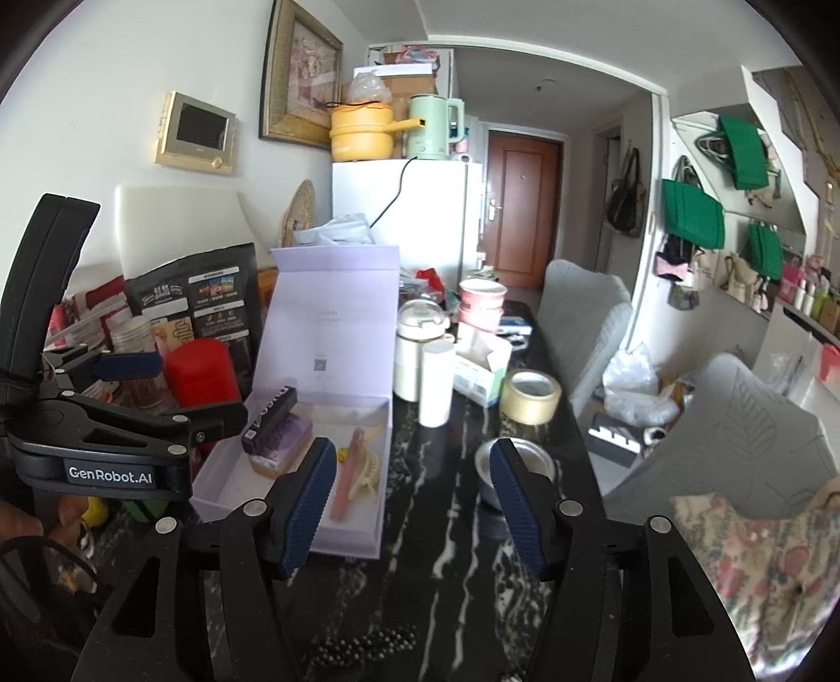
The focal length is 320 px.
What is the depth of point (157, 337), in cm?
38.3
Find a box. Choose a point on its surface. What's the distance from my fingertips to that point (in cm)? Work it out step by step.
Where the fingertips would meet: pixel (415, 447), depth ≈ 12.9 cm
Box: pixel (482, 353), depth ≈ 54.6 cm
Forward = object depth - fingertip depth = 54.6 - 12.9 = 41.7 cm
Right of the fingertips ≈ 11.9 cm
Down from the fingertips ≈ -4.4 cm
Distance = √(forward² + right² + down²) = √(41.7² + 11.9² + (-4.4)²) = 43.6 cm
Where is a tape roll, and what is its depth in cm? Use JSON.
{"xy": [529, 401], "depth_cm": 49.0}
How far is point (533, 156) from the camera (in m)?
3.052
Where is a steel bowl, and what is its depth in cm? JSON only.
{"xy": [538, 460], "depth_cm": 37.8}
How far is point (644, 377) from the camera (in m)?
1.647
